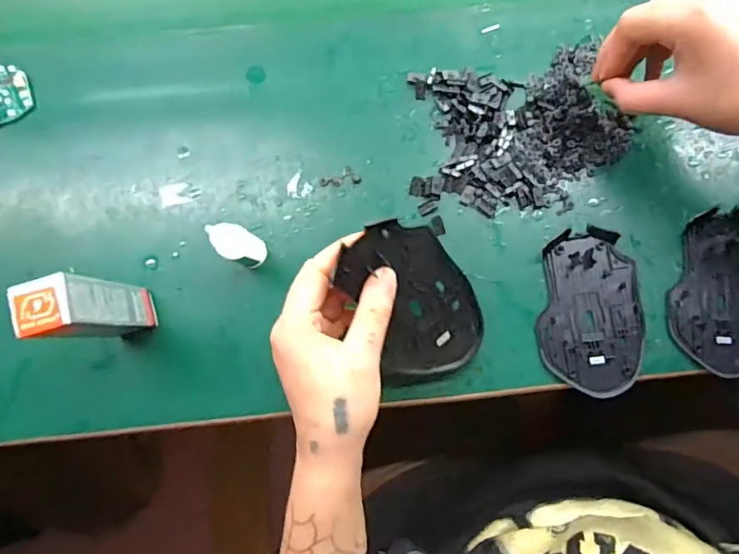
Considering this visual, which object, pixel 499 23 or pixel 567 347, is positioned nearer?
pixel 567 347

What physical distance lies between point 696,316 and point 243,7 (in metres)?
0.416

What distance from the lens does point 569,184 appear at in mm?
366

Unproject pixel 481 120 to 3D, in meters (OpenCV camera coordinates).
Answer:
(0.086, -0.118, 0.373)

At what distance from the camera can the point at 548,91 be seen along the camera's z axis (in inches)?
14.73

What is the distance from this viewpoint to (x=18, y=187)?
1.388ft

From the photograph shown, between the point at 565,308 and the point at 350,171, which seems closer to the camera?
the point at 565,308

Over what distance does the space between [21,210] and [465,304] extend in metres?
0.335

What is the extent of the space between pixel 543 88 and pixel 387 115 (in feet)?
0.399

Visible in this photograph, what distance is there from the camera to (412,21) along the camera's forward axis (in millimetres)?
399

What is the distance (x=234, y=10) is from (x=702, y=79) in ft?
1.124

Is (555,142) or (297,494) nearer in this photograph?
(297,494)

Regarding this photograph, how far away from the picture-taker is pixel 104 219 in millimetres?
406

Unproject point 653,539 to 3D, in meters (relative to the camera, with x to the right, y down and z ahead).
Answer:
(0.190, 0.175, 0.326)

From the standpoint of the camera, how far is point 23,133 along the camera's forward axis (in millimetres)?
422

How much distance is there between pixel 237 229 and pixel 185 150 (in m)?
0.098

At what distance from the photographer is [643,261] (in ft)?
1.164

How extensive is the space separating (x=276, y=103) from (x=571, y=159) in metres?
0.228

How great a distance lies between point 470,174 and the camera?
373 millimetres

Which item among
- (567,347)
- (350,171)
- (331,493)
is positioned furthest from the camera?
(350,171)

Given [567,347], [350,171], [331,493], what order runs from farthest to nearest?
[350,171]
[567,347]
[331,493]

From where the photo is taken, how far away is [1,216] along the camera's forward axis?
16.49 inches

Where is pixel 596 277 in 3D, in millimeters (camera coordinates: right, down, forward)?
(166, 0, 354)
